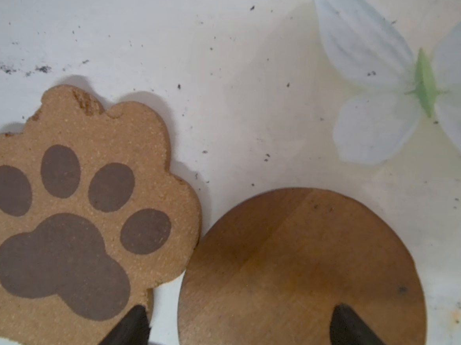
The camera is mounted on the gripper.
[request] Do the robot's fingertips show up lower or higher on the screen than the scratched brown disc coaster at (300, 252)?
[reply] lower
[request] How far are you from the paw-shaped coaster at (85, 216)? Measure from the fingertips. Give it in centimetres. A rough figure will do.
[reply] about 9 centimetres
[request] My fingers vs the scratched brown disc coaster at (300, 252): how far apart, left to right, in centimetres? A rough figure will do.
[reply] right 3 centimetres
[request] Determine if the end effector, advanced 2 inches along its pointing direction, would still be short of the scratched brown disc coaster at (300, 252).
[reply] no
